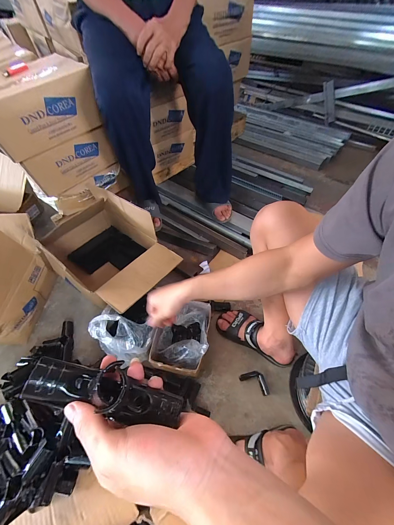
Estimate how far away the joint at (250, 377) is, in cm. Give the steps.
Edges: (239, 376), (269, 394)
Physical size ≈ 10.2 cm
Size in pixels = √((269 − 239)² + (394 − 376)²) = 35 px
Focal length ≈ 220 px
Depth = focal length × physical size ÷ size in pixels = 220 × 10.2 ÷ 35 = 64.1 cm
